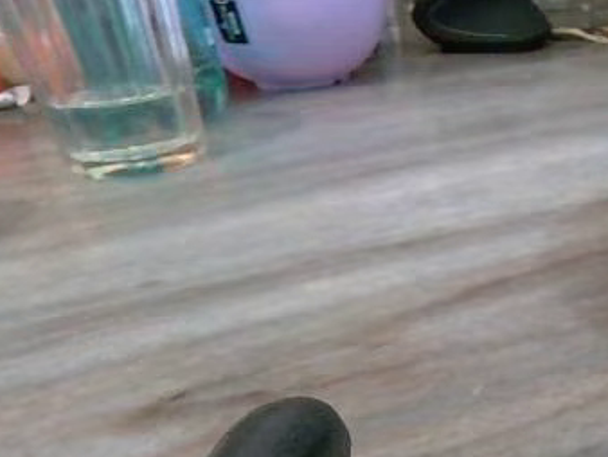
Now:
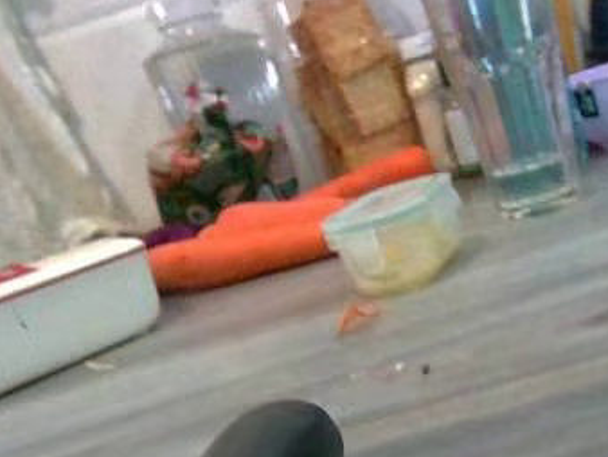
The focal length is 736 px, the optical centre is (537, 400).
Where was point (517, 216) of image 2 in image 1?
[96, 175]
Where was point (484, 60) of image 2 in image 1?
out of view
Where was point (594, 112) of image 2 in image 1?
[240, 36]
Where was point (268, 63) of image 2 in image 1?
out of view
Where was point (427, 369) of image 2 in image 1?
out of view
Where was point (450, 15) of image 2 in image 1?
out of view
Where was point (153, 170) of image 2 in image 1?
out of view
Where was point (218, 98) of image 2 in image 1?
out of view
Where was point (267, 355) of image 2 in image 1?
out of view
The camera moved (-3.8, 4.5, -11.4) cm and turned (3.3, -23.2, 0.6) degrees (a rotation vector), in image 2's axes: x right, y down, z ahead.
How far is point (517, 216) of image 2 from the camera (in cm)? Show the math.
Same point in image 1: (96, 175)
Lens distortion: small
Corrected for the turn = (96, 175) rotated by (-3.3, 23.2, -0.6) degrees = (439, 250)
Disparity in x = 439 − 517 = -78 px
Pixels from centre = 439 − 537 = -98 px
Depth = (focal length × move right − pixels from centre × move ahead) ÷ disparity = (736 × (-3.8) − (-98) × (-11.4)) ÷ (-78) = (-2796.8 − 1117.2) ÷ (-78) = -3914 ÷ (-78) = 50.2 cm
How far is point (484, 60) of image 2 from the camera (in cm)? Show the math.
Same point in image 1: out of view, so can't triangulate
Depth ≈ 45.2 cm
